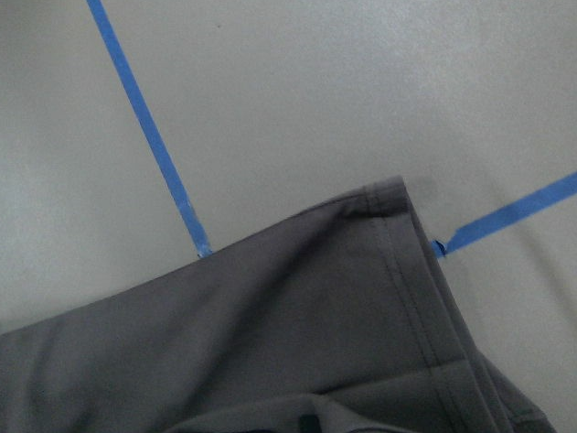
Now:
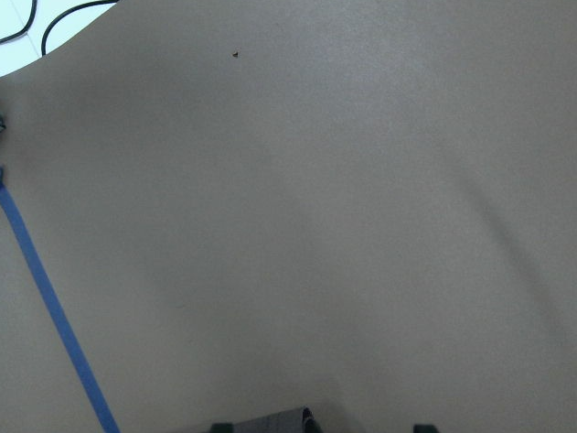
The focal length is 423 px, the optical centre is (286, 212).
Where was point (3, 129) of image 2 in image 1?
out of view
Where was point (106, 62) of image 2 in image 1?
out of view
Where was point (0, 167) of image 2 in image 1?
out of view
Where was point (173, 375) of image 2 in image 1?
[198, 67]
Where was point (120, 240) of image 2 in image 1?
out of view
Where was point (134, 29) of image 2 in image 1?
out of view
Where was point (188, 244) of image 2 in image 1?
out of view
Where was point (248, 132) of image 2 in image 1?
out of view
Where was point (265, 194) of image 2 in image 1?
out of view
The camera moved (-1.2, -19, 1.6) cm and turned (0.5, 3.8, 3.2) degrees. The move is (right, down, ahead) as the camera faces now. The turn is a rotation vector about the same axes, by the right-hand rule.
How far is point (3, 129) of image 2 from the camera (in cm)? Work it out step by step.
Match in image 1: out of view, so can't triangulate
Depth ≈ 29.3 cm
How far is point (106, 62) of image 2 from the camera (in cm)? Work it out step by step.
Match in image 1: out of view, so can't triangulate
Depth ≈ 28.2 cm
